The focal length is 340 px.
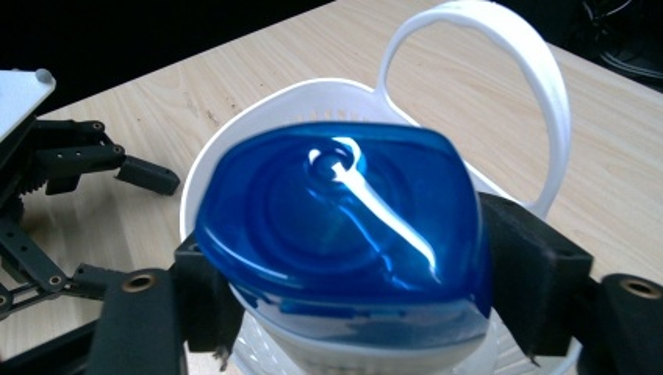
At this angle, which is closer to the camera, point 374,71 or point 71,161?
point 71,161

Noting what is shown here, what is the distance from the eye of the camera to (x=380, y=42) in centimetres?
37.8

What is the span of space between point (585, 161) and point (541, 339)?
248 mm

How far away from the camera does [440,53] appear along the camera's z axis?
0.36m

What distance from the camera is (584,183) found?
0.25 metres

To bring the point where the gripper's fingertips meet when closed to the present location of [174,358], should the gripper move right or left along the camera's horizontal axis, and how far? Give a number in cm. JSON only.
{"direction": "left", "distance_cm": 3.1}

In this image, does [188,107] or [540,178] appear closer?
[540,178]

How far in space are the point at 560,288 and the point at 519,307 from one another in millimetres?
11

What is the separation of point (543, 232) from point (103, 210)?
0.984ft

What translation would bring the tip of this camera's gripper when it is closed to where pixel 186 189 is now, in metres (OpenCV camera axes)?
(-0.069, -0.005, 0.029)

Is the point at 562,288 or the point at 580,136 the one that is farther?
the point at 580,136

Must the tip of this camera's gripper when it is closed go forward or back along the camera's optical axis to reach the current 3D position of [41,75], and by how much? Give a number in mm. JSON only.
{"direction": "forward", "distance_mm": 55}

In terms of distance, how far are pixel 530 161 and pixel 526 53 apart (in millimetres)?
199

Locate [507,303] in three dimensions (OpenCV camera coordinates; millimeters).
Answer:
(41, 27, 78)

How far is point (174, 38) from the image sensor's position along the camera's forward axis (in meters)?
0.73

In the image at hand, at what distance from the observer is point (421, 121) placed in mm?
301

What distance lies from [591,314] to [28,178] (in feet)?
0.86

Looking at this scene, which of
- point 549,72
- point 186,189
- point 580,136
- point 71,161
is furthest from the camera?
point 580,136

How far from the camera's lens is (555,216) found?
0.23 meters

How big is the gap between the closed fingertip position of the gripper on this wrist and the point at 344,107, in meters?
0.09

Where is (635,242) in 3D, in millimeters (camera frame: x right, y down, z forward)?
(196, 36, 217)

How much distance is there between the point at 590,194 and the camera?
0.24m

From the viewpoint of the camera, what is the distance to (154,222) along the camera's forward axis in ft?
0.85

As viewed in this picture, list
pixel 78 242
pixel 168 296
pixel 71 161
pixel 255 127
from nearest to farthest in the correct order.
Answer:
pixel 168 296 → pixel 255 127 → pixel 71 161 → pixel 78 242

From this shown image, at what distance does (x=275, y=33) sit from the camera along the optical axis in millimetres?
407

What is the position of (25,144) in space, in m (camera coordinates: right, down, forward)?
(-0.178, -0.025, 0.197)

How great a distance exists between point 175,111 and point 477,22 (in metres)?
0.31
